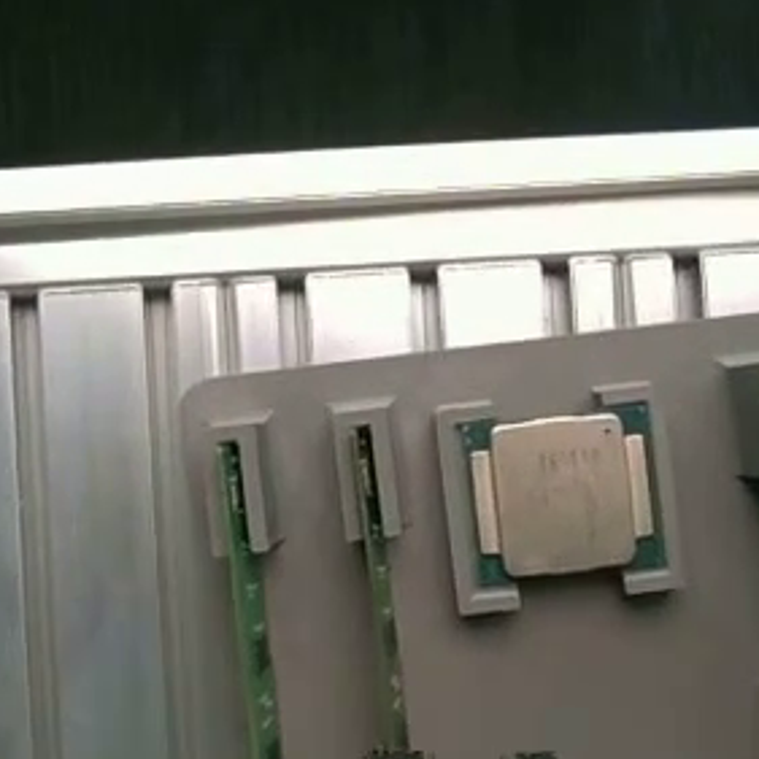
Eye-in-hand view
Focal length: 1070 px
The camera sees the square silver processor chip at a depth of 29cm.
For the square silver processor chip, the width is 4cm.
